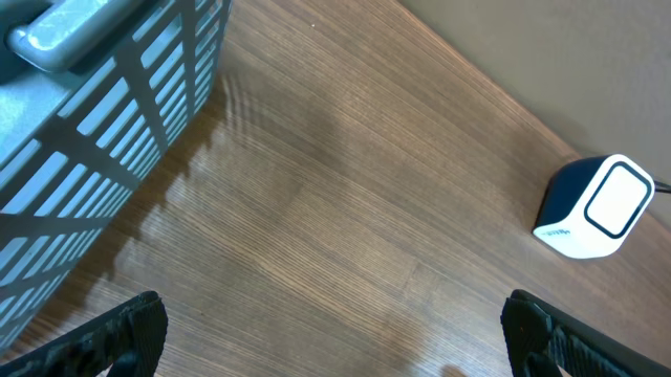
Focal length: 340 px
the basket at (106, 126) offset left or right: Left by 10.3 centimeters
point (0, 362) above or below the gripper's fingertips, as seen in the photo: Below
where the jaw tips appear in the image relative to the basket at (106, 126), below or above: Below
